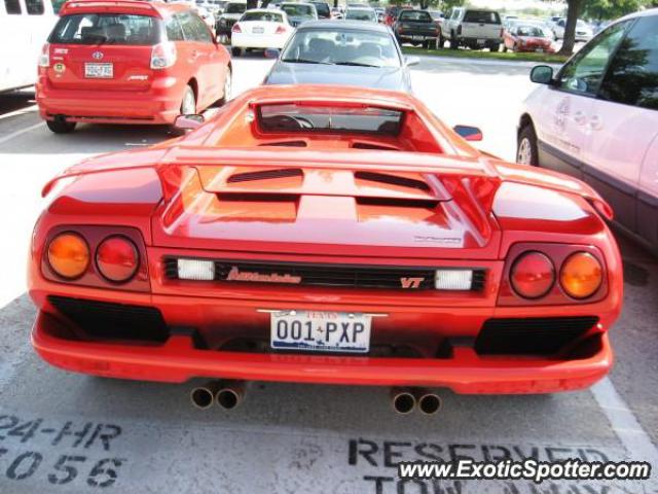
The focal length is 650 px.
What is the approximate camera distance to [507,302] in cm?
220

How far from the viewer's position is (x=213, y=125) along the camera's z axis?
3.27 m

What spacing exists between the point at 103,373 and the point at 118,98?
228 inches

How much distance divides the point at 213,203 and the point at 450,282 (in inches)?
36.9

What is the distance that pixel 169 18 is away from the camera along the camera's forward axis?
7832 millimetres

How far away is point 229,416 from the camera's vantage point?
2682 mm

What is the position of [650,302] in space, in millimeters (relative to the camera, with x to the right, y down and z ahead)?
(2008, 344, 4059)

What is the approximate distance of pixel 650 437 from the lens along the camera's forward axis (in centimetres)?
266

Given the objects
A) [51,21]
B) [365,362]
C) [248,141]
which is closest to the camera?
[365,362]

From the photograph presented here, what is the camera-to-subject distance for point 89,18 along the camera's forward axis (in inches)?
298

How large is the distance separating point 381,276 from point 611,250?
83cm

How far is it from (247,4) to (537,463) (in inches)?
1095

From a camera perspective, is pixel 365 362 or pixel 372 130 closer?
pixel 365 362

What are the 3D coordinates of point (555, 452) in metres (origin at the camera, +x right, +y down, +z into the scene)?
(0.88, 0.79, 2.51)

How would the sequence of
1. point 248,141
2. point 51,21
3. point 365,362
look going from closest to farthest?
point 365,362 < point 248,141 < point 51,21

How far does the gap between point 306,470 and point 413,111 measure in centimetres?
207

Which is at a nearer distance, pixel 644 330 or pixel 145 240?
pixel 145 240

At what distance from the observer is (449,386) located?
2160mm

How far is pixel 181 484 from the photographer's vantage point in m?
2.29

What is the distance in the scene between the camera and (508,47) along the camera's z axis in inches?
1169

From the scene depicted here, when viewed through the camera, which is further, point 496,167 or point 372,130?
point 372,130

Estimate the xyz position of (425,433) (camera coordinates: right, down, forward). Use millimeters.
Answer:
(385, 748, 2604)

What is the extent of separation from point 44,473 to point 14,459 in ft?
0.50
